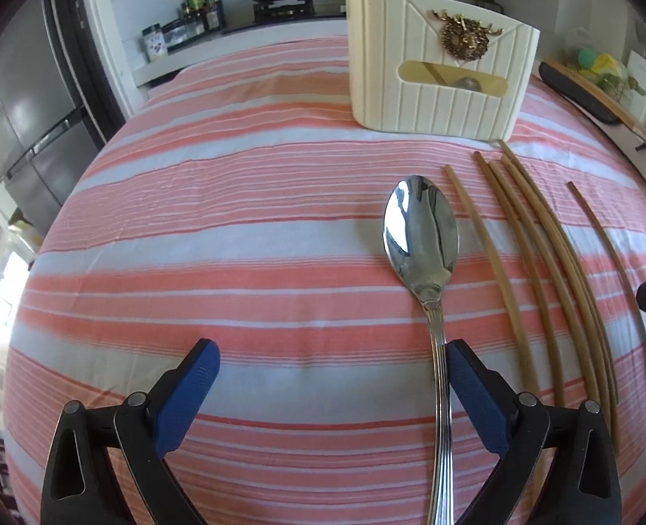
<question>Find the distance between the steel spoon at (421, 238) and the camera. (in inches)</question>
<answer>5.1 inches</answer>
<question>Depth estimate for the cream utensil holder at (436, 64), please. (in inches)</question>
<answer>5.8 inches</answer>
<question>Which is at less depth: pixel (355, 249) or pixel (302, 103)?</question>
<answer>pixel (355, 249)</answer>
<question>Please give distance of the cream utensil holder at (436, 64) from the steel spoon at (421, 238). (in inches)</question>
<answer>5.5 inches</answer>
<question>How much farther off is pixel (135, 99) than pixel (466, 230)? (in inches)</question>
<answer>13.7 inches</answer>
